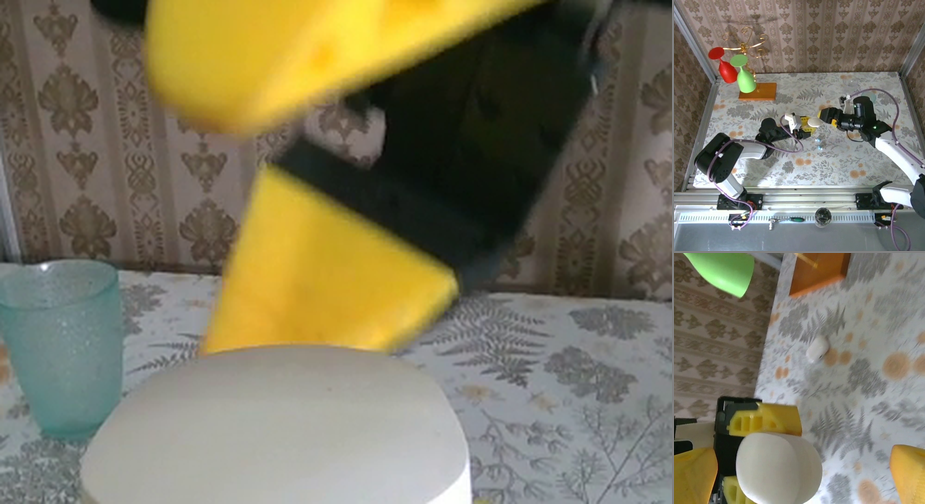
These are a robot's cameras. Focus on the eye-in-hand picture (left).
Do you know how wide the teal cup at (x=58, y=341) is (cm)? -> 6.7
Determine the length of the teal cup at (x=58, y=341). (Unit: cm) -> 11.6
